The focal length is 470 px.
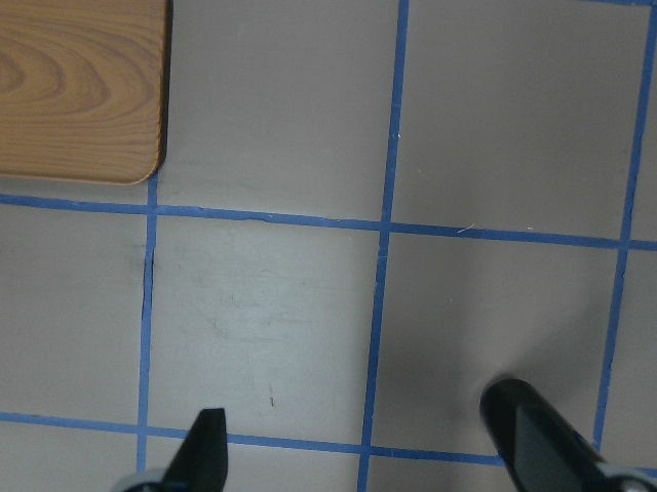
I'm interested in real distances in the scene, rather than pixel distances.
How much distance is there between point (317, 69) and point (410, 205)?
0.542 feet

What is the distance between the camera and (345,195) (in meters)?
0.484

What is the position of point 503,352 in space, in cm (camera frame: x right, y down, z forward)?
(17.7, 11.1, 49.2)

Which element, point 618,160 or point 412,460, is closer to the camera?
point 618,160

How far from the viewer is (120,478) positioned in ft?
1.698

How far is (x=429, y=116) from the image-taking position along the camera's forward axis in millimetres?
475

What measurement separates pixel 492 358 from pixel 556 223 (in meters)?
0.153

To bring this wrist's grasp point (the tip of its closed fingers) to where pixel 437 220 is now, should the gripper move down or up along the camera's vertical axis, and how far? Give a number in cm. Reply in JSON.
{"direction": "up", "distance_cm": 8.3}

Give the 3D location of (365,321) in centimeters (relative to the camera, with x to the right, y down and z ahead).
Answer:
(3.4, 8.0, 49.4)

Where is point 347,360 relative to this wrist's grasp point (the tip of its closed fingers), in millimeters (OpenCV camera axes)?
(3, 63, 338)

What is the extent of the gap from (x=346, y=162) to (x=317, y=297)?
5.61 inches

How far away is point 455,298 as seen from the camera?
0.489 metres

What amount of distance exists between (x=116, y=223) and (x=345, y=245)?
0.240 meters

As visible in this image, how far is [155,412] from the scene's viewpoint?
1.674 feet

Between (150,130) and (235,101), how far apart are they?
0.092m

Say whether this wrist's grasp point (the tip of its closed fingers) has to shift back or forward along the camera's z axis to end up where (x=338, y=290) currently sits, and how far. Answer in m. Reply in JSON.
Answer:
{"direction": "forward", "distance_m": 0.332}

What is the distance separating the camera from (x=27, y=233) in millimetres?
499

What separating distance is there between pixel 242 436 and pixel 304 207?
25.4cm

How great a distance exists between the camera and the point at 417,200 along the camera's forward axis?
48.2cm

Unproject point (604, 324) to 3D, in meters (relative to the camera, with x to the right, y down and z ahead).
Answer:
(0.278, 0.082, 0.487)

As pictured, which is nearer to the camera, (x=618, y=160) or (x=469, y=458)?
(x=618, y=160)

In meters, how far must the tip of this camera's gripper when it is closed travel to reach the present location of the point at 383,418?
0.367

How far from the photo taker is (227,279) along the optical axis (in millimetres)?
496

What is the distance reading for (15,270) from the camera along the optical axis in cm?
50.3
